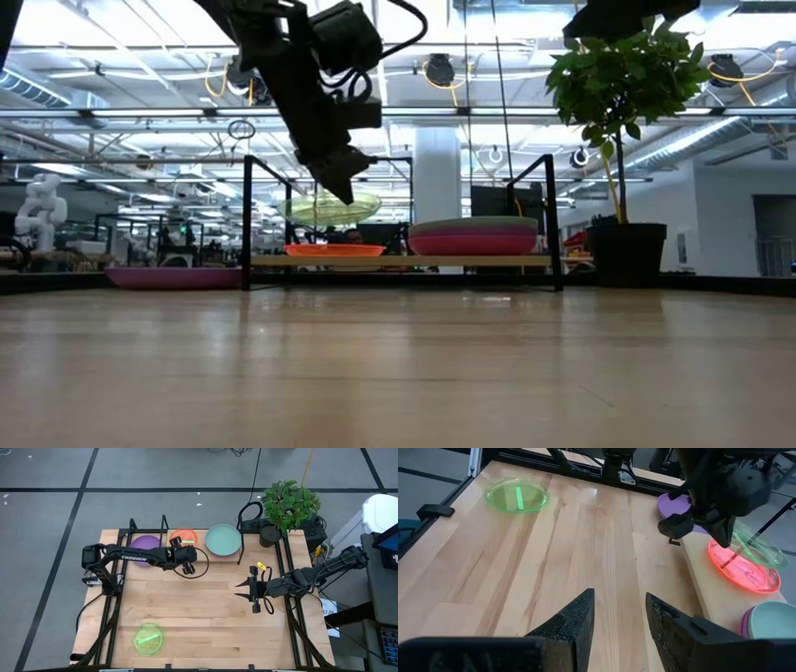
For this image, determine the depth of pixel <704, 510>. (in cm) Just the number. 31.0
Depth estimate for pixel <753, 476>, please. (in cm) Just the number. 25.3
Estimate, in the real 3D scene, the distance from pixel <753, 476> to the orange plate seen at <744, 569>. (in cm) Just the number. 24.3
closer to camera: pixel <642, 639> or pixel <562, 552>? pixel <642, 639>
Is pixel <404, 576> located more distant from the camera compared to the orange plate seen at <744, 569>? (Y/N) N
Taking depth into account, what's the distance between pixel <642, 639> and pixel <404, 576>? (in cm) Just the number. 39.0
